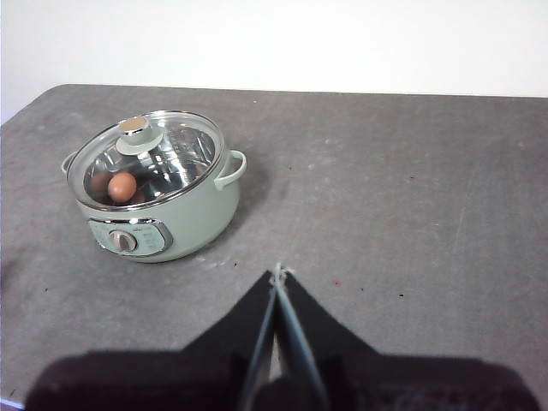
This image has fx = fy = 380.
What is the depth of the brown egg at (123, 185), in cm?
59.5
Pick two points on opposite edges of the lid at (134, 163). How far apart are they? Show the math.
Real size ≈ 23.7 cm
Edge pixels: (70, 185), (222, 134)
Apparent size = √((222 − 70)² + (185 − 134)²) = 160 px
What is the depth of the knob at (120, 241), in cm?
54.1
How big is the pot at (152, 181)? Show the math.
Real size ≈ 22.5 cm
Edge pixels: (87, 222), (228, 149)
Apparent size = √((228 − 87)² + (222 − 149)²) = 159 px
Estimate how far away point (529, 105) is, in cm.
78.0
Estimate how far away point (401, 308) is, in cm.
51.2
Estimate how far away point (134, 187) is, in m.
0.64
